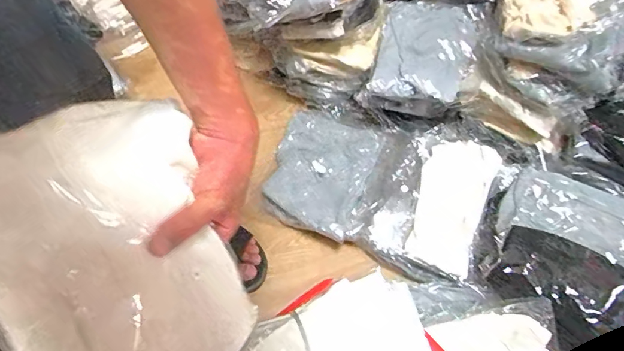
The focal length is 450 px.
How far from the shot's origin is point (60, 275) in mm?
353

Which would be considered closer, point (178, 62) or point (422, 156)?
point (178, 62)

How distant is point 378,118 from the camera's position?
91.0 centimetres

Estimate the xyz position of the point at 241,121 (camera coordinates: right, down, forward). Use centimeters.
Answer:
(-6.3, -4.8, 41.2)

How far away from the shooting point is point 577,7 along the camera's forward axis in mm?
665

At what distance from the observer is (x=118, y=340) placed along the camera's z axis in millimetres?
350

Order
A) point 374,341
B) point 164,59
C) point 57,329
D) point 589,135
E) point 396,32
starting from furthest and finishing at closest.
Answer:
point 396,32 > point 589,135 > point 374,341 > point 164,59 > point 57,329

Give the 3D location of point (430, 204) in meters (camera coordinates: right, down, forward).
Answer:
(0.209, 0.051, 0.790)

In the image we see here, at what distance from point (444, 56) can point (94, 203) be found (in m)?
0.665

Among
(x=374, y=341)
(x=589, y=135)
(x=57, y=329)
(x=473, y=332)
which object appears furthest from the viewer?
(x=589, y=135)

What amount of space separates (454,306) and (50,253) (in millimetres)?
565

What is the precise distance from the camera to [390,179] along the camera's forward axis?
853 millimetres

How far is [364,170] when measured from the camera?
85.1 cm

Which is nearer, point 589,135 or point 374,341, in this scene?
point 374,341

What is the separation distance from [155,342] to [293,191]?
0.508 metres

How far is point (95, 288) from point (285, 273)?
1.688 feet

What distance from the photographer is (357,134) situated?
89.6 cm

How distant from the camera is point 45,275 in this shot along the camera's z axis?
13.91 inches

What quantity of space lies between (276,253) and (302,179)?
14.6 centimetres

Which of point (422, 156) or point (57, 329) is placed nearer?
point (57, 329)

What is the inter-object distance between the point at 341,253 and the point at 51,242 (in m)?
0.557

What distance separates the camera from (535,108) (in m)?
0.768

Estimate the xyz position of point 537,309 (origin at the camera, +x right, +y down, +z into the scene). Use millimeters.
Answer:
(330, 196, 646)
